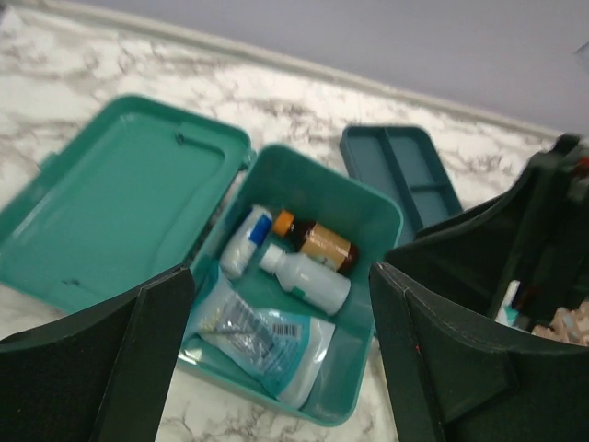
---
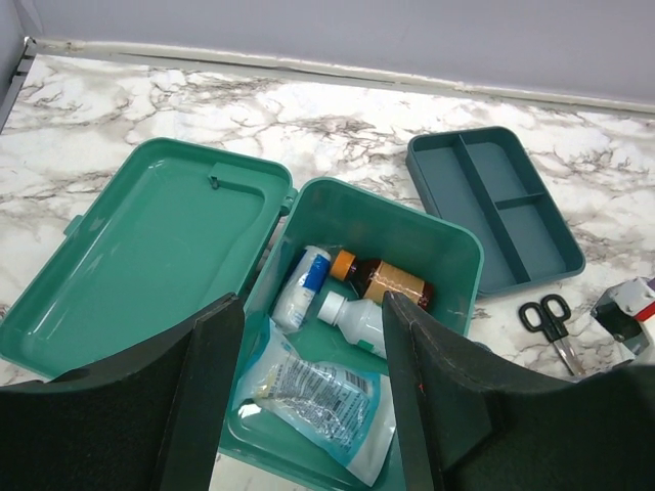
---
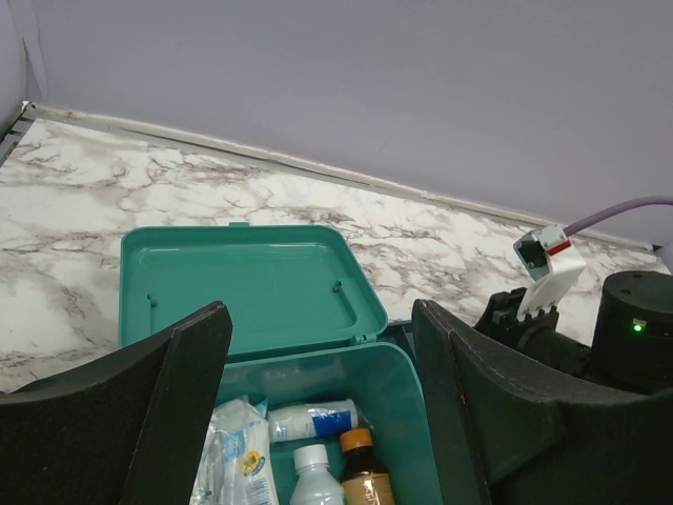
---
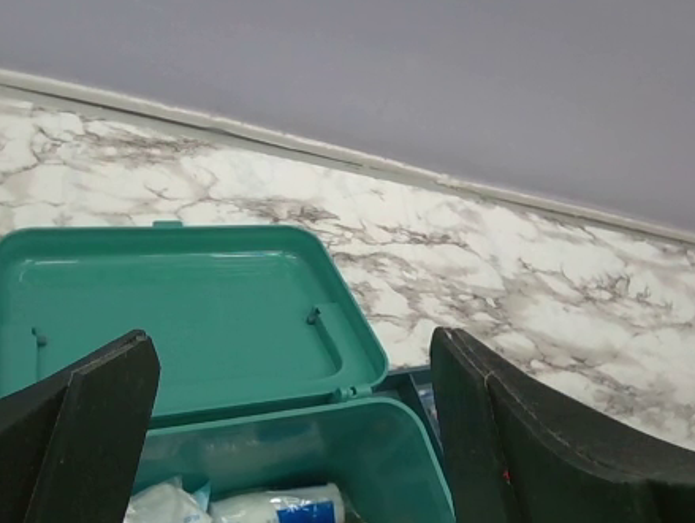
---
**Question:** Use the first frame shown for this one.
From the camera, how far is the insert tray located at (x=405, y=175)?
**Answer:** 0.552 m

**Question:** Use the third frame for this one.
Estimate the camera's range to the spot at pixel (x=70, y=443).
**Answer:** 0.061 m

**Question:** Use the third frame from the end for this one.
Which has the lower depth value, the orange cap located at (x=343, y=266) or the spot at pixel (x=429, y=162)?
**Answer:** the orange cap located at (x=343, y=266)

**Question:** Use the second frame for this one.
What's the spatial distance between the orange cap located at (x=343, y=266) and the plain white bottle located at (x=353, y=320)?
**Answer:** 0.057 m

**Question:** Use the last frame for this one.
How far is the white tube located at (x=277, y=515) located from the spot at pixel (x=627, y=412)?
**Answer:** 0.367 m

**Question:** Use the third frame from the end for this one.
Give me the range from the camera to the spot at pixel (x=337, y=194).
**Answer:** 0.347 m

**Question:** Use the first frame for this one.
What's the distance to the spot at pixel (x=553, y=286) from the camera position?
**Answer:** 0.177 m

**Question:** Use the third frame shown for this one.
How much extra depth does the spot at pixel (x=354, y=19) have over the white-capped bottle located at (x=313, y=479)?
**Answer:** 0.154 m

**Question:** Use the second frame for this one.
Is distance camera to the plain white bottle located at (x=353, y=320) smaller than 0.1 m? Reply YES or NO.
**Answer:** NO

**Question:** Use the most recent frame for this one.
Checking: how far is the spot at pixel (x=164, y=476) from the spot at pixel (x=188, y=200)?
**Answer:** 0.290 m

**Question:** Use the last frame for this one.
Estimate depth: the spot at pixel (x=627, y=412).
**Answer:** 0.583 m

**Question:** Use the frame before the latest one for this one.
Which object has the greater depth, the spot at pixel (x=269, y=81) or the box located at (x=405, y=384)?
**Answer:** the spot at pixel (x=269, y=81)

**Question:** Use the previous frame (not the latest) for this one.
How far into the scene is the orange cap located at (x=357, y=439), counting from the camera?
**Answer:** 0.374 m

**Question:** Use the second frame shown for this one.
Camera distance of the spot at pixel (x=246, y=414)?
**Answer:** 0.356 m

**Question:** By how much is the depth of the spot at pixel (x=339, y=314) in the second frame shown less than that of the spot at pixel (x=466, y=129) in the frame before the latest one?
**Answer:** 0.248 m

